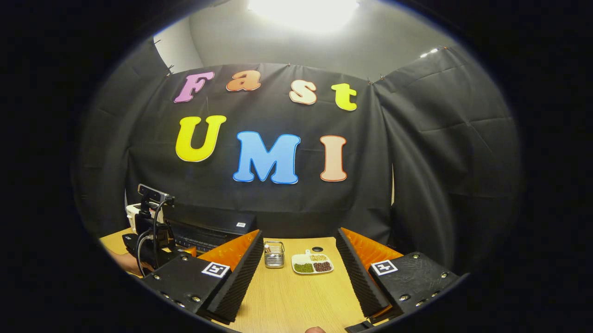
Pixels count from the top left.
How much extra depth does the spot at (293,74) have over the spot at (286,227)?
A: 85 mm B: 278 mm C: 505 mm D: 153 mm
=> D: 153 mm
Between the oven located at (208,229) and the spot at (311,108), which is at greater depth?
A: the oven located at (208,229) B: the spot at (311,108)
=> B: the spot at (311,108)
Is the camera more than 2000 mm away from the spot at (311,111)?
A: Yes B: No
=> B: No
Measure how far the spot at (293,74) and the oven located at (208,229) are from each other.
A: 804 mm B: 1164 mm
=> B: 1164 mm
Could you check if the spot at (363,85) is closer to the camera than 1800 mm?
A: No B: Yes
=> B: Yes
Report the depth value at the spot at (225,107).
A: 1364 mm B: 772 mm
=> B: 772 mm
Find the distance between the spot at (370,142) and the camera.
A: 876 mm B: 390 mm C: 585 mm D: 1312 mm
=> A: 876 mm
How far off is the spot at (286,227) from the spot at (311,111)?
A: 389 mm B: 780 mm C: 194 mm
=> B: 780 mm
